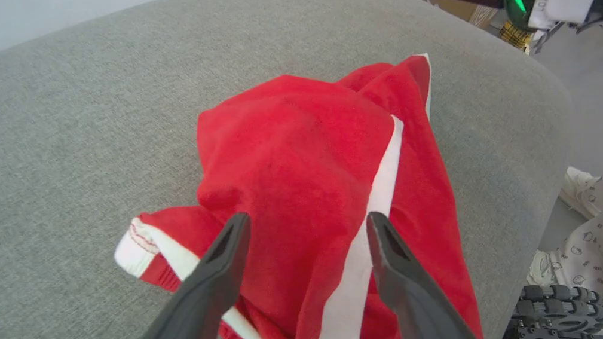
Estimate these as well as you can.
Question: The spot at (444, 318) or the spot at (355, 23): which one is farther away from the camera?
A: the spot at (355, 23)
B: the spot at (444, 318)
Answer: A: the spot at (355, 23)

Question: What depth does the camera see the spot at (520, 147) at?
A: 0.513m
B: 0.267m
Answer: B: 0.267m

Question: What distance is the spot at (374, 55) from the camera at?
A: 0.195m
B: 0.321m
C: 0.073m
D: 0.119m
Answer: B: 0.321m

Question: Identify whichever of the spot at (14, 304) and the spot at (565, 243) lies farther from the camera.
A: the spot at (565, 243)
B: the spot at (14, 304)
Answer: A: the spot at (565, 243)

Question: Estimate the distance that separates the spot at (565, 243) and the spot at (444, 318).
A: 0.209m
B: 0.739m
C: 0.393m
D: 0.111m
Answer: B: 0.739m

